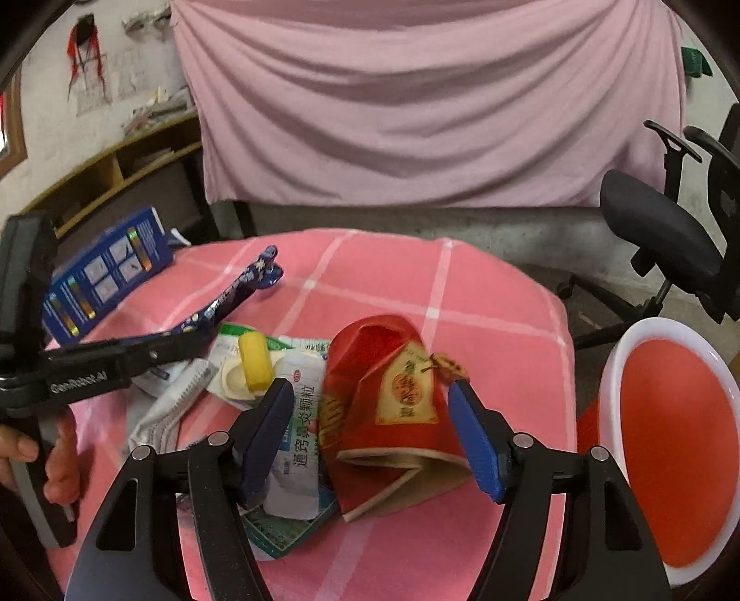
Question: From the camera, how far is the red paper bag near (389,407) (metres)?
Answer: Roughly 0.113 metres.

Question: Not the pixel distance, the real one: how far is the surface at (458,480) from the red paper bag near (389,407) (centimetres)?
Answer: I'd say 4.7 centimetres.

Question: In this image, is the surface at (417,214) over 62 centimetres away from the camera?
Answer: Yes.

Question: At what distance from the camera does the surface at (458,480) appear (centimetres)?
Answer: 10.4 centimetres, roughly.

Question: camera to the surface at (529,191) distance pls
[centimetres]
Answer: That's 76.2 centimetres.

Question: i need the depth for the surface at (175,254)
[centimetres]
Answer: It's about 31.1 centimetres away.

